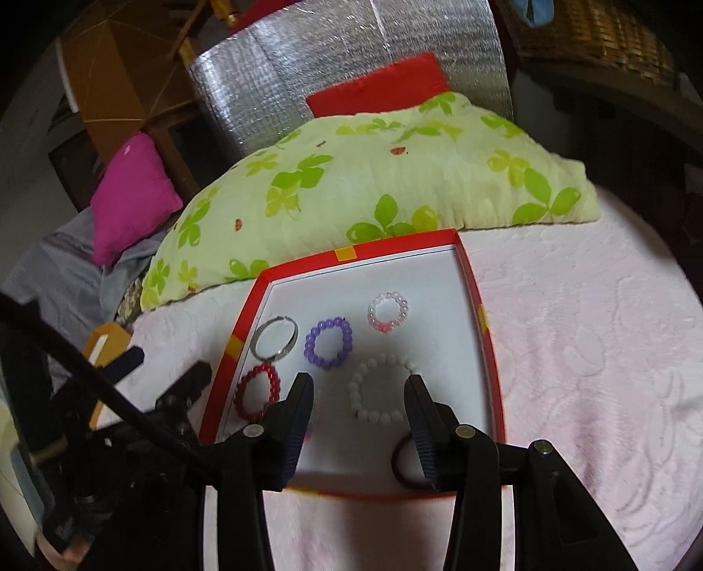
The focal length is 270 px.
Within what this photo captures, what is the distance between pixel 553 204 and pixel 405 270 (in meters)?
0.222

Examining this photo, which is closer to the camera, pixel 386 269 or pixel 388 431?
pixel 388 431

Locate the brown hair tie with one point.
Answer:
(401,460)

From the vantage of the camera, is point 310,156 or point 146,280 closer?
point 310,156

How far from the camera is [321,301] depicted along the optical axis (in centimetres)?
31.7

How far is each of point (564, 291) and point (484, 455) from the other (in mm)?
254

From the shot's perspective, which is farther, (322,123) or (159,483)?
(322,123)

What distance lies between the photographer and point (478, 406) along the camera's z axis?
0.187m

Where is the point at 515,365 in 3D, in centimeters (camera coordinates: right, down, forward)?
(13.8, 4.8, 20.2)

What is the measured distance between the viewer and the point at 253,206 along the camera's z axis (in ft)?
1.213

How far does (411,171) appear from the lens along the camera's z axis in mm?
294

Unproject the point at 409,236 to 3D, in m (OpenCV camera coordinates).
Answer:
(0.063, -0.086, 0.307)

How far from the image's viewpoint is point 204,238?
40.0 cm

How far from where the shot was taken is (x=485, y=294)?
0.848 feet

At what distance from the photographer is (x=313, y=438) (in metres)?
0.211

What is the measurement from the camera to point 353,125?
46.2 cm

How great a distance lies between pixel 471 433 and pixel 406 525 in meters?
0.137

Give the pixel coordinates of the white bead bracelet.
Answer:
(356, 387)

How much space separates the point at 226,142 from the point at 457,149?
2.978 feet

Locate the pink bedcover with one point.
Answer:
[593, 351]
